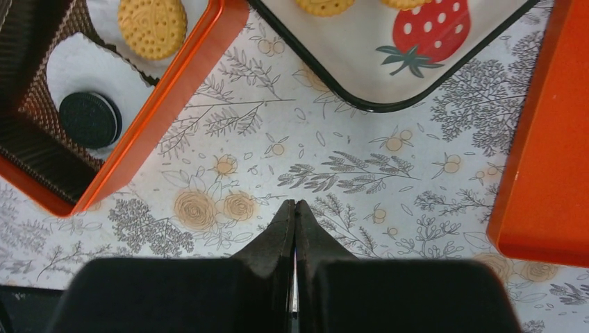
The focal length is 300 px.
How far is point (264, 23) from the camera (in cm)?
20.9
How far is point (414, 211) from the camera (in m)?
0.245
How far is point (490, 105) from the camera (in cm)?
21.0
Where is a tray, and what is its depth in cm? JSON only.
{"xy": [371, 43], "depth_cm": 20.2}
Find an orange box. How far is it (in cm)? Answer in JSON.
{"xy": [538, 230], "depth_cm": 23.5}
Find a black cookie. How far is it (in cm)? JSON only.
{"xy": [91, 121], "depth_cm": 23.7}
